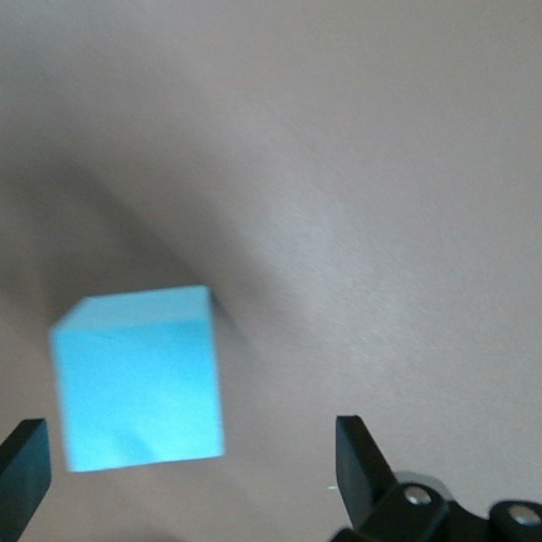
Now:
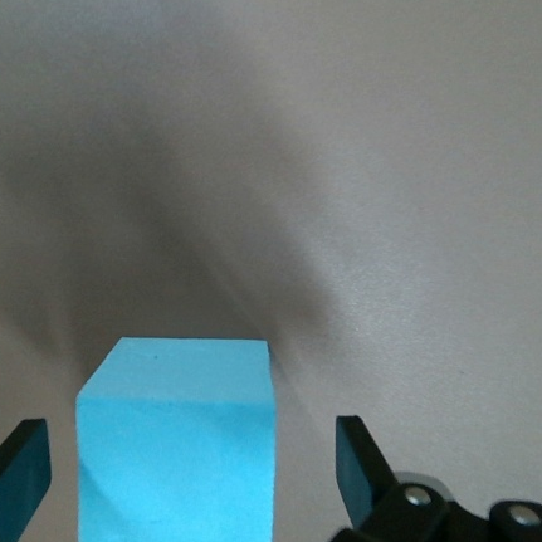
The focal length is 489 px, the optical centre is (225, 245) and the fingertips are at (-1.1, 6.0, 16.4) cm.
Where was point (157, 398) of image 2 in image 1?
[118, 326]
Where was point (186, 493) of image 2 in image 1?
[147, 398]
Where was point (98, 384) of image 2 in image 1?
[70, 325]
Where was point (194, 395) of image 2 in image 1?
[146, 321]
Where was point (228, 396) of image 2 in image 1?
[173, 318]
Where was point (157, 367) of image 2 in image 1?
[117, 311]
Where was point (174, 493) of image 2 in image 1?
[137, 399]
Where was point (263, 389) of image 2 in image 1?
[200, 311]
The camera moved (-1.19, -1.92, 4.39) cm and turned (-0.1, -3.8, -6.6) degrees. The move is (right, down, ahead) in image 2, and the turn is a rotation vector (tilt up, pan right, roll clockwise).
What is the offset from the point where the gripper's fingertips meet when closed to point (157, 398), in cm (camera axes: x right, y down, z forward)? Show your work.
In image 1: (118, 326)
Lens distortion: small
Without the rotation = (118, 326) rotated by (0.1, 3.8, 6.6) degrees = (143, 313)
Disparity in y = 313 - 398 = -85 px
Pixels from centre = 313 - 245 = 68 px
Depth = (focal length * move down - pixels from centre * move ahead) / disparity = (489 * (-1.92) - 68 * 4.39) / (-85) = (-938.88 - 298.52) / (-85) = -1237.4 / (-85) = 14.6 cm
Right of the camera = (x - centre x) * depth / focal length = (157 - 225) * 14.6 / 489 = -2.0 cm
Down from the camera = (y - centre y) * depth / focal length = (398 - 245) * 14.6 / 489 = 4.6 cm
Offset = (right, down, depth) - fingertips = (-2.0, 4.6, 14.6) - (-1.1, 6.0, 16.4) = (-0.9, -1.4, -1.8) cm
Between the fingers? maybe
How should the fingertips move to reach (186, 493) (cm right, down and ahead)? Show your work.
In image 1: (147, 398)
Lens distortion: small
Without the rotation = (147, 398) rotated by (0.1, 3.8, 6.6) degrees = (163, 388)
Disparity in y = 388 - 493 = -105 px
Pixels from centre = 388 - 245 = 143 px
Depth = (focal length * move down - pixels from centre * move ahead) / disparity = (489 * (-1.92) - 143 * 4.39) / (-105) = (-938.88 - 627.77) / (-105) = -1566.65 / (-105) = 14.9 cm
Right of the camera = (x - centre x) * depth / focal length = (186 - 225) * 14.9 / 489 = -1.2 cm
Down from the camera = (y - centre y) * depth / focal length = (493 - 245) * 14.9 / 489 = 7.6 cm
Offset = (right, down, depth) - fingertips = (-1.2, 7.6, 14.9) - (-1.1, 6.0, 16.4) = (-0.1, 1.6, -1.5) cm
Between the fingers? maybe
